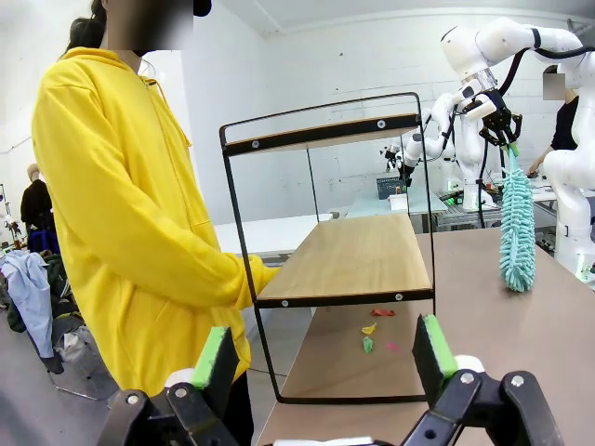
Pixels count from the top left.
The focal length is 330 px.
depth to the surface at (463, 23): 279.4 centimeters
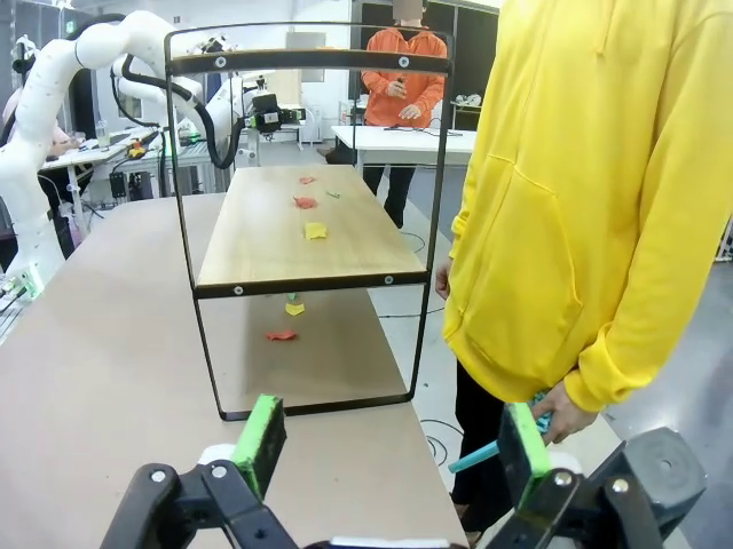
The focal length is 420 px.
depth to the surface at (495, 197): 50.0 centimeters
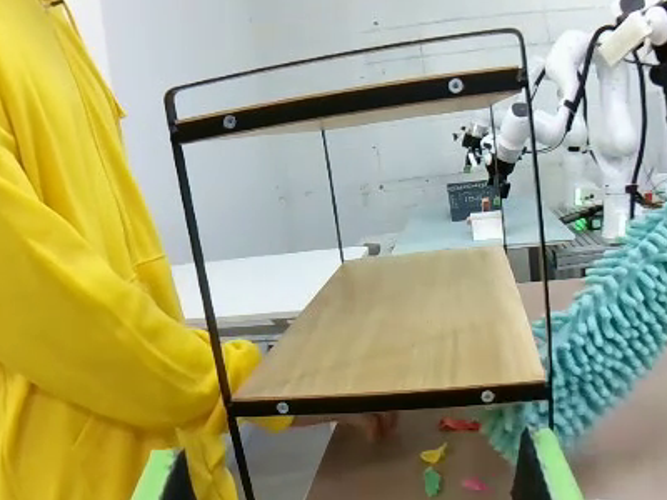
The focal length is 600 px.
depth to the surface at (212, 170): 268.0 centimeters
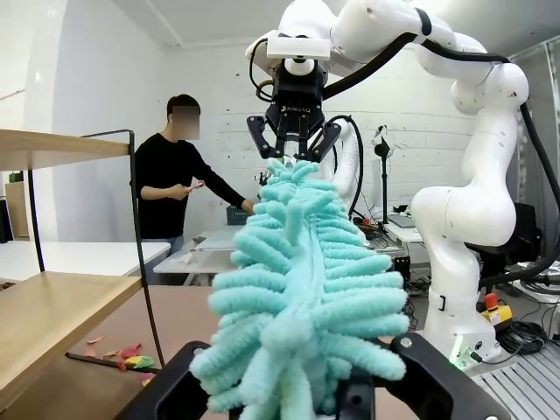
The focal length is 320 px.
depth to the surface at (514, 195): 292.9 centimeters
